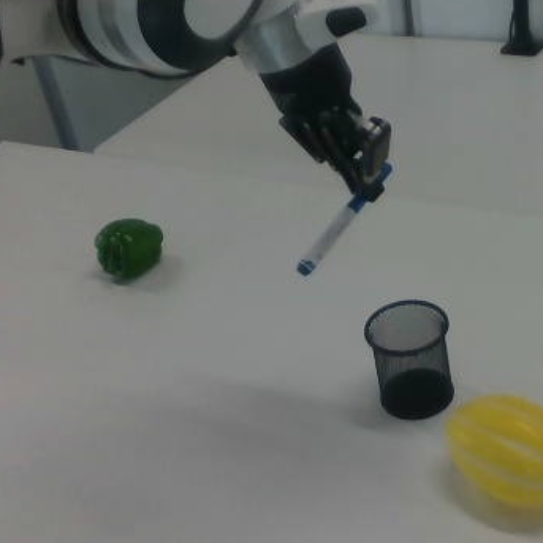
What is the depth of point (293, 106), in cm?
83.8
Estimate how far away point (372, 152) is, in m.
0.861
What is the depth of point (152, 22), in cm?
68.2
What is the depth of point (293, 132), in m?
0.928
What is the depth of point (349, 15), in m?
0.788
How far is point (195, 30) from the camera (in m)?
0.693
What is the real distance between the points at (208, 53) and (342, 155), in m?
0.210
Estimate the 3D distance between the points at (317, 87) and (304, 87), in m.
0.011
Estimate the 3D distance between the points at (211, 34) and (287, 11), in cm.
9.2
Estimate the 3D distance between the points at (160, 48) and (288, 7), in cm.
12.7
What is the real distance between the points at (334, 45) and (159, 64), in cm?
17.8
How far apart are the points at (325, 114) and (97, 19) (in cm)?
22.7
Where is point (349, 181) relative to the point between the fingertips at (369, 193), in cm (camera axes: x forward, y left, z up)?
-1.4, 2.0, 1.2
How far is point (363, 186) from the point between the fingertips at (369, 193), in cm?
2.9
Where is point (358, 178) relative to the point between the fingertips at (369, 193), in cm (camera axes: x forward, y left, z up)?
-3.4, 1.0, 1.3
